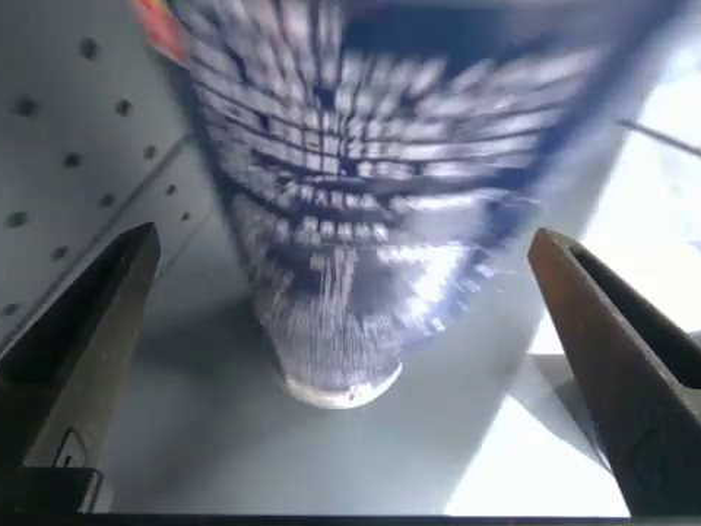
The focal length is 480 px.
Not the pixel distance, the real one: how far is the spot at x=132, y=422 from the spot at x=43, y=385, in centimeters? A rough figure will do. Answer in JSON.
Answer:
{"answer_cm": 15}
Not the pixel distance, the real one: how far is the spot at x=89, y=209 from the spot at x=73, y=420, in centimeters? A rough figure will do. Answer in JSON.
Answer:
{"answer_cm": 12}
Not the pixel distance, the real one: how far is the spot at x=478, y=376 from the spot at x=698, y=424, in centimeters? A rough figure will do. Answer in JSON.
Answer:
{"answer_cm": 15}
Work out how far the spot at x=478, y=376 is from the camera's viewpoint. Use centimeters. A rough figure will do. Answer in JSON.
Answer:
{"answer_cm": 22}
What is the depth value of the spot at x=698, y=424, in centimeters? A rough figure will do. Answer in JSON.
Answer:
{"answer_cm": 7}
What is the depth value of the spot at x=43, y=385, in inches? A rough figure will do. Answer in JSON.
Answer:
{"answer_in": 3}
